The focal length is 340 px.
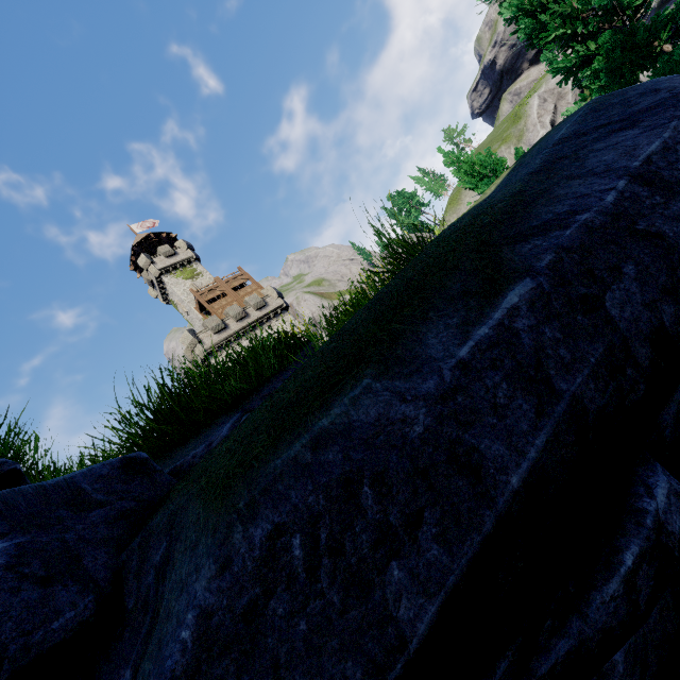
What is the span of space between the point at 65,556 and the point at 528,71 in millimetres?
90887

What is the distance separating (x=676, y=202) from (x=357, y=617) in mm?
2184

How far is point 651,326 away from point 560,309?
355 millimetres

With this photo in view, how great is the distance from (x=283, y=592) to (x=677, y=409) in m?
1.98

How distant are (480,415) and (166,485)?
2.51 m

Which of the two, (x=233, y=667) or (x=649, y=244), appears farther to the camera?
(x=649, y=244)

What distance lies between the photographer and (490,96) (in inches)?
2950

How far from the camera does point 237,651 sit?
1095mm

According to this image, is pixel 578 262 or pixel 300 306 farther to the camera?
pixel 300 306

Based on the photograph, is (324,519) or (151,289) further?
(151,289)

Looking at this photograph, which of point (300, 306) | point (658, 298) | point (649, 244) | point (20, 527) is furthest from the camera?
point (300, 306)

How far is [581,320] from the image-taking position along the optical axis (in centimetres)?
133

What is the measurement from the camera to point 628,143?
1.98 meters

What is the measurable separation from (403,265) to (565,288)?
2070 mm

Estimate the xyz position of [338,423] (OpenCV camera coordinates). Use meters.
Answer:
(-0.01, 0.33, 1.33)

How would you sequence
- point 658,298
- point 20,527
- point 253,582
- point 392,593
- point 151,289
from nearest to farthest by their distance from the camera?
point 392,593 < point 253,582 < point 658,298 < point 20,527 < point 151,289

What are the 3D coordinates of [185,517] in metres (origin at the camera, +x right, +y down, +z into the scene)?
(-0.81, 0.94, 1.79)

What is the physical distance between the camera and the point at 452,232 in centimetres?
269

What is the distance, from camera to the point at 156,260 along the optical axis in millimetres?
42500

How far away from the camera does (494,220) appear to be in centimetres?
204

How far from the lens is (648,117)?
2129 mm

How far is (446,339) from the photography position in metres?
1.43

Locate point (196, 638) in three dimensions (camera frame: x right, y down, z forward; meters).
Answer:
(-0.49, 1.02, 1.16)
